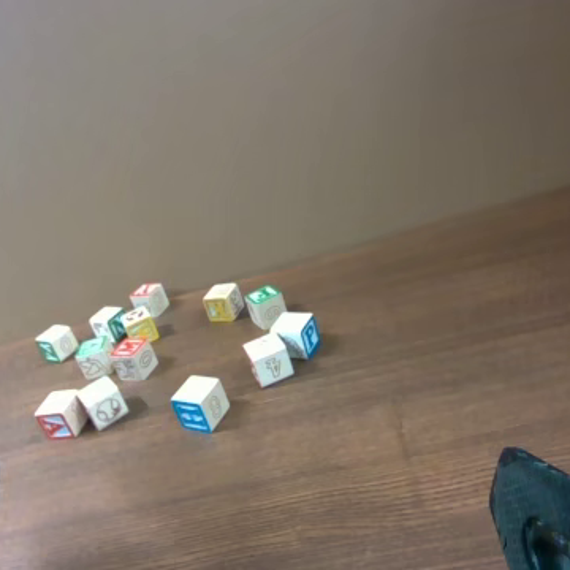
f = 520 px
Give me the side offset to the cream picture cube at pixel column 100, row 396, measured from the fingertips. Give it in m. left by 0.125
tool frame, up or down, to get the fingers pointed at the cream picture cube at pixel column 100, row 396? down
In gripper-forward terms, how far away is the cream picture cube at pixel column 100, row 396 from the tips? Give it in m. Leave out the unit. 0.285
